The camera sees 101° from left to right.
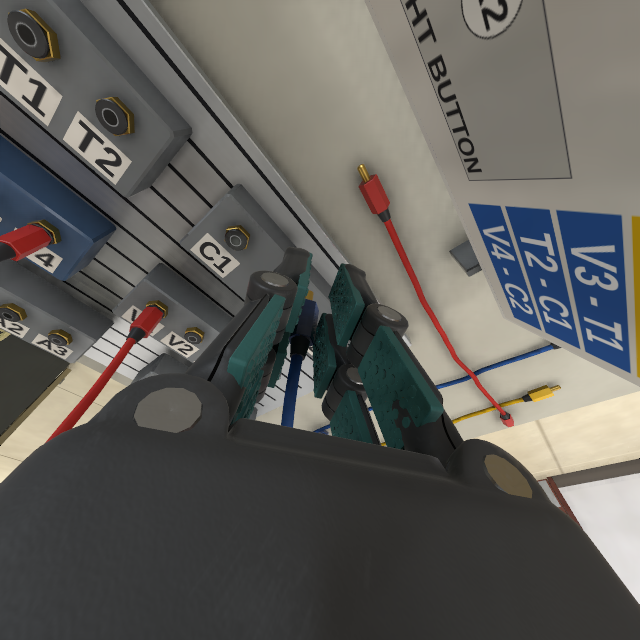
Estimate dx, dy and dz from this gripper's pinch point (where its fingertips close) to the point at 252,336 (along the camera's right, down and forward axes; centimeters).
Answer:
(-1.1, 0.6, -7.1)

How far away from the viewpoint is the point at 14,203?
18.5 cm

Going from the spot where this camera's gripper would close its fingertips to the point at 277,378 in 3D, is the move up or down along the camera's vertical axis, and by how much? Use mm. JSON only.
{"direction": "down", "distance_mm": 27}

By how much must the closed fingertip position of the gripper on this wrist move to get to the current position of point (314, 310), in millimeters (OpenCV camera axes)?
(1, -3, 23)

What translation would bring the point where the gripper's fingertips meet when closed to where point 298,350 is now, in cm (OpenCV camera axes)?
(-0.7, 1.8, 0.8)

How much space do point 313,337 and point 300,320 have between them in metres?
0.012

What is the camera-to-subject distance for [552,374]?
1.187 feet

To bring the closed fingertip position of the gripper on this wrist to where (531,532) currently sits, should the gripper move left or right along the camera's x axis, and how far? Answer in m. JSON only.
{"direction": "right", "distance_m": 0.033}

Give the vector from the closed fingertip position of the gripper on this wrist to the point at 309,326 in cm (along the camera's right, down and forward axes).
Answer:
(-0.2, 0.6, 1.5)

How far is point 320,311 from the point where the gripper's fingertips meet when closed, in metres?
0.113

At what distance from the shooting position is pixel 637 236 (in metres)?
0.101

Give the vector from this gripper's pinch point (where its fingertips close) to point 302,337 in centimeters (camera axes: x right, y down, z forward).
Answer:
(-0.5, 1.1, 1.2)

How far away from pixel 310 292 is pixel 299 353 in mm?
45

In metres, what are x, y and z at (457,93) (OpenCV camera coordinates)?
(0.062, -0.103, 0.119)

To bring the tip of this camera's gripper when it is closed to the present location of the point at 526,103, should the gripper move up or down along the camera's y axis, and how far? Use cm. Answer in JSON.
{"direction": "up", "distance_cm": 8.0}

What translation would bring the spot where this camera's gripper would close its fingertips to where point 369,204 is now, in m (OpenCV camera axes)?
(0.044, -0.092, 0.086)

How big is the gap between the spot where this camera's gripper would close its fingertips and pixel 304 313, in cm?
2.0

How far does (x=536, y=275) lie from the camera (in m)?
0.164

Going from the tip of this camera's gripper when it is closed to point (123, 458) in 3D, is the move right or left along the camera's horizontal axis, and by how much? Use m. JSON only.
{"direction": "left", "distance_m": 0.017}
